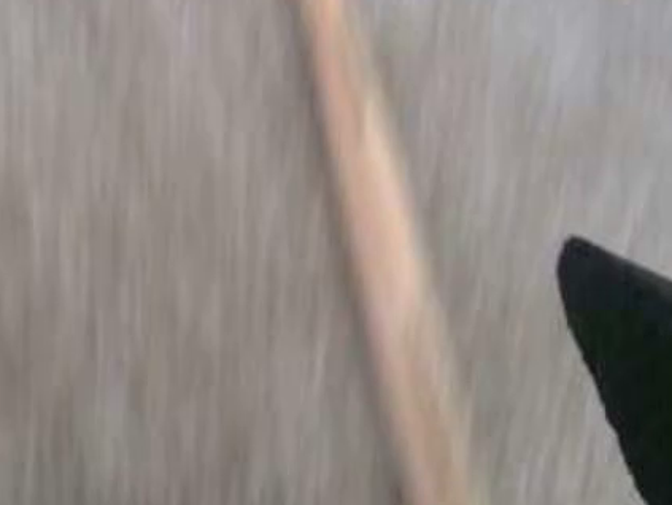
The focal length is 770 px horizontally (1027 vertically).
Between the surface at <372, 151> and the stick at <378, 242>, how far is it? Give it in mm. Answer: 27 mm
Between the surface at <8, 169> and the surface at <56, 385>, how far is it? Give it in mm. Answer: 56 mm
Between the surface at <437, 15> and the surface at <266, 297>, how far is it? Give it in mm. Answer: 161 mm
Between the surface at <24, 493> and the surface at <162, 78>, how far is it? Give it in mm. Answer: 125 mm
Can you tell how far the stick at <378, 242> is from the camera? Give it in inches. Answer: 9.7 in
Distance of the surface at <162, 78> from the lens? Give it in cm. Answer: 26.0 cm
